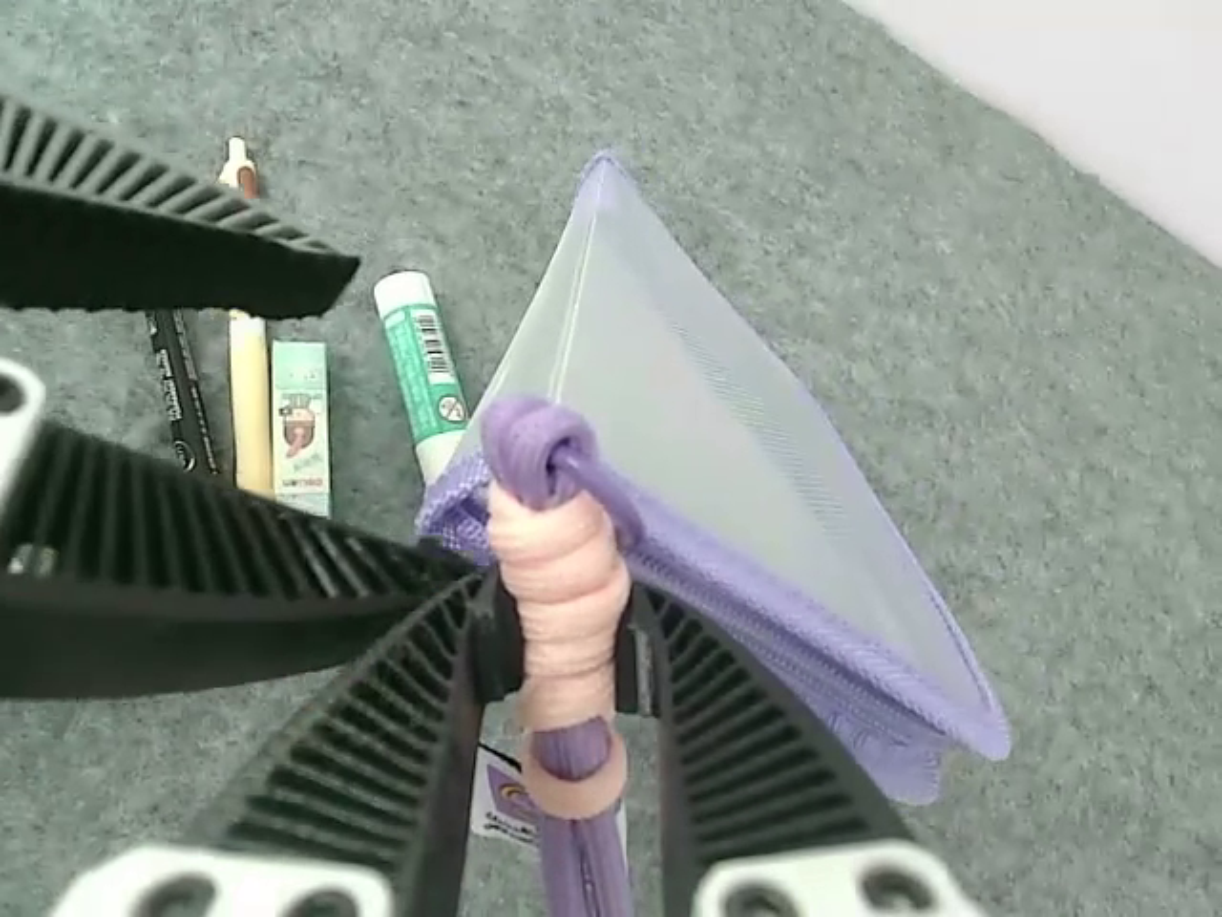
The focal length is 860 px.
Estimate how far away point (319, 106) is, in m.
0.329
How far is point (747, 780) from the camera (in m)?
0.087
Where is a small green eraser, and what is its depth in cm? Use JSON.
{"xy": [300, 425], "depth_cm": 27.2}
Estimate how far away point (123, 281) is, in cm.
13.0
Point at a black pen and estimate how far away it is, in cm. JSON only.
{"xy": [182, 394], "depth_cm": 26.8}
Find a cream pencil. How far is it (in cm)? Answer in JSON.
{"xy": [247, 402], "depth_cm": 27.4}
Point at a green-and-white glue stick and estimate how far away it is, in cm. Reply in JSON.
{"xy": [422, 363], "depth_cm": 28.7}
